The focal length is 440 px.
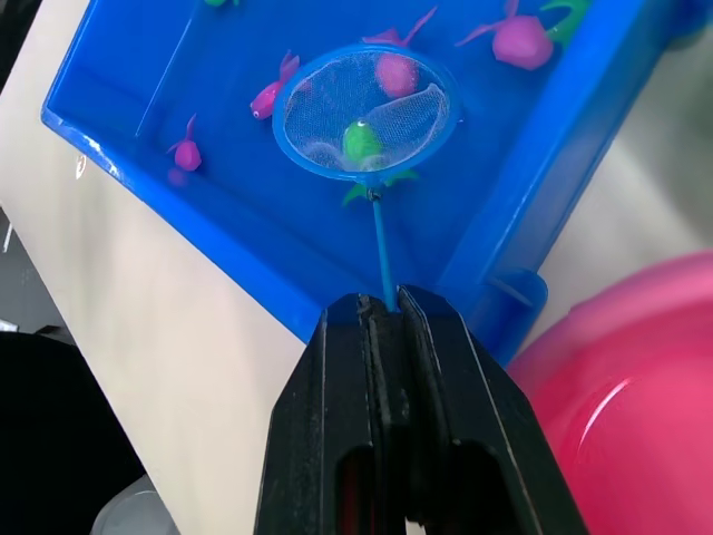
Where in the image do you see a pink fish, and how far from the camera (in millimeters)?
(394, 74), 172 millimeters

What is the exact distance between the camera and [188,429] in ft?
0.839

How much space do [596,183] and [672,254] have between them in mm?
34

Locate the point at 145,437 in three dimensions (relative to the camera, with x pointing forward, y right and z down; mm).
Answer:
(277, -135, 111)

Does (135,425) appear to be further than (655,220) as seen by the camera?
Yes

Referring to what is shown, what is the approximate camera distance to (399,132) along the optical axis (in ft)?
0.546

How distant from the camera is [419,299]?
0.083 meters

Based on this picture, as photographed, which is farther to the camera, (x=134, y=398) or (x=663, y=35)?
(x=134, y=398)

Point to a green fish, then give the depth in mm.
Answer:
(361, 142), 168 mm

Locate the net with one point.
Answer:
(365, 113)

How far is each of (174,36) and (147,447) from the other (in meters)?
0.264

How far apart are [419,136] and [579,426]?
11.3 cm

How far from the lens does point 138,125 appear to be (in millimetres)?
285

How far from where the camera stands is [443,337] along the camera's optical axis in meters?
0.069

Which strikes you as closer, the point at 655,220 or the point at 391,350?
the point at 391,350

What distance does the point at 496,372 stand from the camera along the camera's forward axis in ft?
0.213

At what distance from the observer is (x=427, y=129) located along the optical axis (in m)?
0.163

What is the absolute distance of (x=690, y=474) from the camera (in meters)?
0.125

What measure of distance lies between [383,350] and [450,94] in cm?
12.5

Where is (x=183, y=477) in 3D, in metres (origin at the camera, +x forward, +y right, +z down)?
(0.250, -0.100, 0.123)
